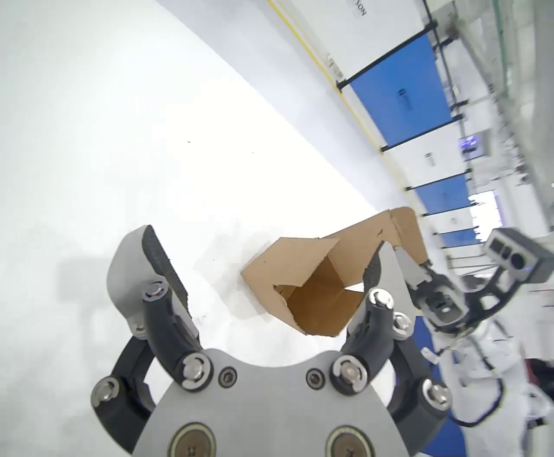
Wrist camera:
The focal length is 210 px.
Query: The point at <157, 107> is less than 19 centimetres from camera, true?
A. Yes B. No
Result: B.
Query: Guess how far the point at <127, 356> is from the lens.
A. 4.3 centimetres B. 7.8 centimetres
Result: B.
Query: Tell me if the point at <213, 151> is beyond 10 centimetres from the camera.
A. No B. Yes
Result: B.
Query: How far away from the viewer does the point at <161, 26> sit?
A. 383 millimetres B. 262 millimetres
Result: B.
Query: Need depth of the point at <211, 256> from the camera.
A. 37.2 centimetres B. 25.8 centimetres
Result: B.
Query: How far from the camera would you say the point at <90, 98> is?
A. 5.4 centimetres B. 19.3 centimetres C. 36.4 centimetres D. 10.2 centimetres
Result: B.
